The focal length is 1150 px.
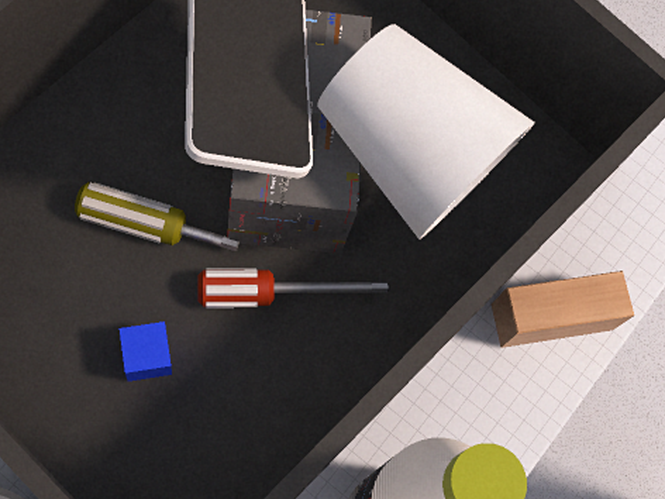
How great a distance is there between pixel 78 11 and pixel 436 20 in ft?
0.778

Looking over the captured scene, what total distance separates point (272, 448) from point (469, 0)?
0.303m

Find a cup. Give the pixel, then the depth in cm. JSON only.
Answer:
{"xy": [419, 124], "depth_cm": 58.5}

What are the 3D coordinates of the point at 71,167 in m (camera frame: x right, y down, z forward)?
(-0.162, -0.051, 0.710)

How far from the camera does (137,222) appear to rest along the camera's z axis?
682mm

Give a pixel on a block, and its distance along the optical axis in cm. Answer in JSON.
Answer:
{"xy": [561, 309], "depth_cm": 67.8}

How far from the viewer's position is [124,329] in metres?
0.658

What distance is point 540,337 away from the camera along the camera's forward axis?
2.288 ft

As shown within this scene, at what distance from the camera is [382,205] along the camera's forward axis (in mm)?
725

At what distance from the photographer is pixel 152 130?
723mm

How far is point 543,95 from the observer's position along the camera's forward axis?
0.743 m

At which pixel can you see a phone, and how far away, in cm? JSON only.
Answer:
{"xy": [247, 72], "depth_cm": 62.5}

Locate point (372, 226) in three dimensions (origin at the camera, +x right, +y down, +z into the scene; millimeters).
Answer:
(25, -15, 720)

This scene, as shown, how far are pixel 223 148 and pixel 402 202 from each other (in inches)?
3.83

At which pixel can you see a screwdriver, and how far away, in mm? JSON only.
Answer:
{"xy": [264, 288], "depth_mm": 678}

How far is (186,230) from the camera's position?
0.690m

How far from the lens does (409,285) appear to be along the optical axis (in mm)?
711

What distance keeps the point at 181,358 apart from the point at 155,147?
0.136 meters
